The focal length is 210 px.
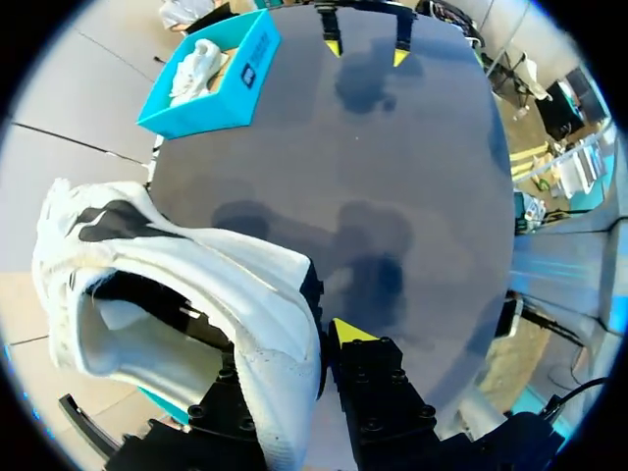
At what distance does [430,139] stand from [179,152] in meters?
0.627

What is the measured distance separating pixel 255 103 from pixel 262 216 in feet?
0.939

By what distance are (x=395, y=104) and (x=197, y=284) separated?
1.587 ft

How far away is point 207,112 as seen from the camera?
341 millimetres

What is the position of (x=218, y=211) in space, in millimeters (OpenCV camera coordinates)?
(-209, -64, 424)

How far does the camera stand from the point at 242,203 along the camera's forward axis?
413mm

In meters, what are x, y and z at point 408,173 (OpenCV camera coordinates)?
(0.186, -0.130, 0.357)

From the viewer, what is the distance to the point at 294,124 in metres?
0.396

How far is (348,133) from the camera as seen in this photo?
0.377 meters

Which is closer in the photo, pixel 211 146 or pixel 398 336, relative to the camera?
pixel 398 336

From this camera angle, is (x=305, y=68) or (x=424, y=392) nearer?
(x=424, y=392)

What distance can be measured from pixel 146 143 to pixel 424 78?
1943 mm

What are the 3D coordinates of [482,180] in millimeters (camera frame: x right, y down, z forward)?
(368, -131, 325)

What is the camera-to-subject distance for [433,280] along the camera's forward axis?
346mm

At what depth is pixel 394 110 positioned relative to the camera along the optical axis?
1.179 ft

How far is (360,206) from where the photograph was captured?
0.373m

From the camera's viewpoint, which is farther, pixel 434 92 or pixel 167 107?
pixel 167 107

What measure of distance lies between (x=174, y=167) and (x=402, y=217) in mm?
579

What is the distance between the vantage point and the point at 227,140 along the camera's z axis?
0.424 meters

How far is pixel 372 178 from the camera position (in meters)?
0.369

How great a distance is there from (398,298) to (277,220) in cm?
27.9
